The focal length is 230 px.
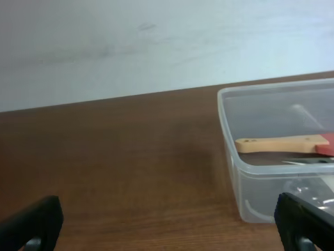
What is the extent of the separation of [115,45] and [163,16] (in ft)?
0.460

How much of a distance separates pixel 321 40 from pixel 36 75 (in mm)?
754

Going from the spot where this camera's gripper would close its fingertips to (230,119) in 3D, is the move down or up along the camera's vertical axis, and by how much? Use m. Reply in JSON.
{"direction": "up", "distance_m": 0.044}

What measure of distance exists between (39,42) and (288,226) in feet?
2.162

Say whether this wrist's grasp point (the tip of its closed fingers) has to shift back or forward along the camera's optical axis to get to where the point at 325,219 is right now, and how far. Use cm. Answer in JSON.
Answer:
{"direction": "back", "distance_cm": 2.7}

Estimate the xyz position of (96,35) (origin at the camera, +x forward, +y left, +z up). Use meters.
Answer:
(0.564, 0.176, 0.223)

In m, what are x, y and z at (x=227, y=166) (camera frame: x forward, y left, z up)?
(0.342, -0.093, -0.062)

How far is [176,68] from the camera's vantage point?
603 mm

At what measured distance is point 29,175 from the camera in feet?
1.307

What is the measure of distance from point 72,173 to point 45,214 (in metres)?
0.331

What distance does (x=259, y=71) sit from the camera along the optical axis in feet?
1.988

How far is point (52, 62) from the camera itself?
59.7 cm

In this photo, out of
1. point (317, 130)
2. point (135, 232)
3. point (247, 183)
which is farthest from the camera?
point (317, 130)

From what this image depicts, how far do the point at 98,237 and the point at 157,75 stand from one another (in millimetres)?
436

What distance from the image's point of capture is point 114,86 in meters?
0.629

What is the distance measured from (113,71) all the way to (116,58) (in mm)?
37

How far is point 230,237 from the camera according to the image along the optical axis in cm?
25.6

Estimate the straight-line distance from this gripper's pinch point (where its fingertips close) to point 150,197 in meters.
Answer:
0.238

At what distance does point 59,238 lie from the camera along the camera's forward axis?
285 mm

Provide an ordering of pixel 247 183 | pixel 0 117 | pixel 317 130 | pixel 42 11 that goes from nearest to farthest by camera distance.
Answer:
pixel 247 183 → pixel 317 130 → pixel 42 11 → pixel 0 117

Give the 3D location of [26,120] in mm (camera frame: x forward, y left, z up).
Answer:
(597, 369, 14)

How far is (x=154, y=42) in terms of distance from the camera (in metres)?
0.572

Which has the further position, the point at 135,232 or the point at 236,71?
the point at 236,71

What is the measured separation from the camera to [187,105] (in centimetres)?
55.0

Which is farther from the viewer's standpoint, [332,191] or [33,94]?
[33,94]

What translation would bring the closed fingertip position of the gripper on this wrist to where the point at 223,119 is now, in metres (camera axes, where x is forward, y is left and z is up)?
(0.193, -0.071, 0.042)
